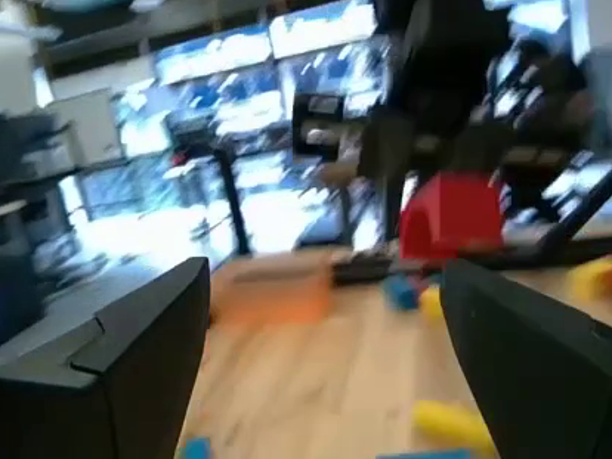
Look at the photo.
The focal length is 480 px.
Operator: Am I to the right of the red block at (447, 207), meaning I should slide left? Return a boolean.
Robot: false
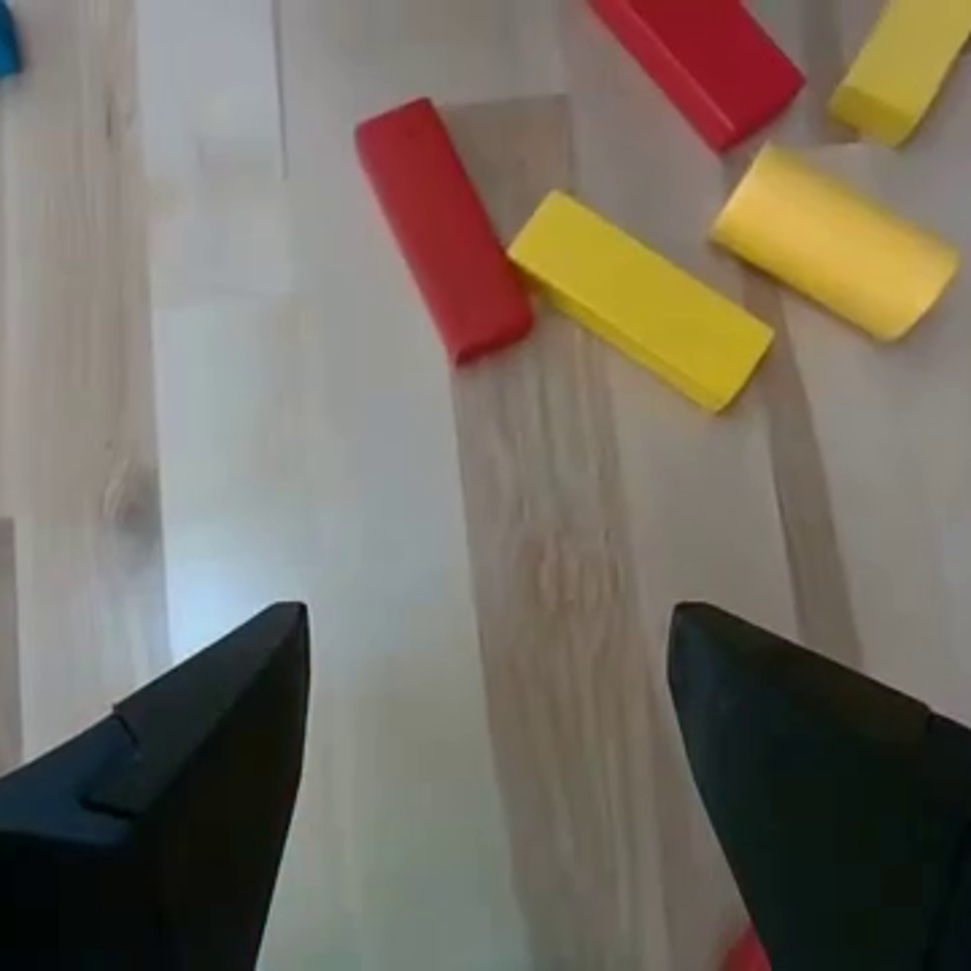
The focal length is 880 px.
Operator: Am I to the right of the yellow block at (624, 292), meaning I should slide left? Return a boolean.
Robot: false
